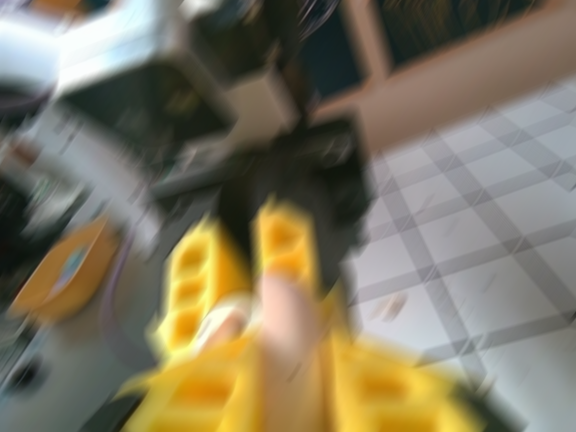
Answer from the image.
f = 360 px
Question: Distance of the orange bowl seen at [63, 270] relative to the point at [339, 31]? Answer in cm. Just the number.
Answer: 81.0

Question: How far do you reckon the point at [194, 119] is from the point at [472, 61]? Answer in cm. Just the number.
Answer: 69.6

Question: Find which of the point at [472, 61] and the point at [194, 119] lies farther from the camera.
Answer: point at [472, 61]

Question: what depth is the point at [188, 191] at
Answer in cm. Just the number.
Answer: 15.1

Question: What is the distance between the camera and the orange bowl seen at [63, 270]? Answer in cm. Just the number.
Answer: 85.0

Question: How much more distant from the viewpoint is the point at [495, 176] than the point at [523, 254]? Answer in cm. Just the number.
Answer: 10.8

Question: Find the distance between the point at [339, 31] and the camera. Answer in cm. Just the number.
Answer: 61.6

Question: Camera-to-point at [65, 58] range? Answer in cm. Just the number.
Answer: 9.7

